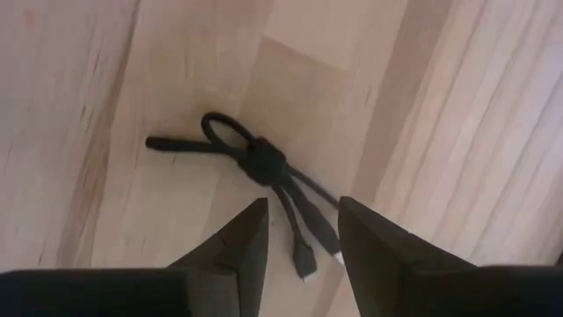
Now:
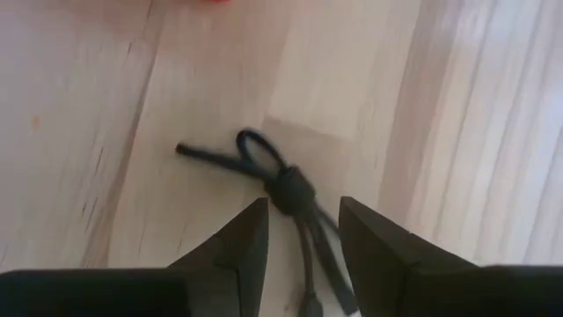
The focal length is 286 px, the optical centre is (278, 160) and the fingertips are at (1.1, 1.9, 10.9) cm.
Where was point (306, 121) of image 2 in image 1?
[301, 49]
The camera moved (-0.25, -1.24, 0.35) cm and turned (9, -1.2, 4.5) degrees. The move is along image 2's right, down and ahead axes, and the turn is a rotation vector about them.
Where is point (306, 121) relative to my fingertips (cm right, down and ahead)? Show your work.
Match in image 1: (301, 49)
Lens distortion: small
Without the rotation = (301, 49) rotated by (-9, 1.2, -4.5) degrees = (299, 96)
Shift in y = 96 − 121 = -25 px
Pixels from centre = 96 − 160 = -64 px
Depth = (focal length × move down − pixels from centre × move ahead) ÷ shift = (286 × (-1.24) − (-64) × 0.35) ÷ (-25) = (-354.64 − (-22.4)) ÷ (-25) = -332.24 ÷ (-25) = 13.3 cm
Right of the camera = (x − centre x) × depth ÷ focal length = (306 − 278) × 13.3 ÷ 286 = 1.3 cm
Down from the camera = (y − centre y) × depth ÷ focal length = (121 − 160) × 13.3 ÷ 286 = -1.8 cm
From the fingertips = (right, down, depth) − fingertips = (1.3, -1.8, 13.3) − (1.1, 1.9, 10.9) = (0.2, -3.7, 2.4) cm
Would closing now pinch that exact spot? no
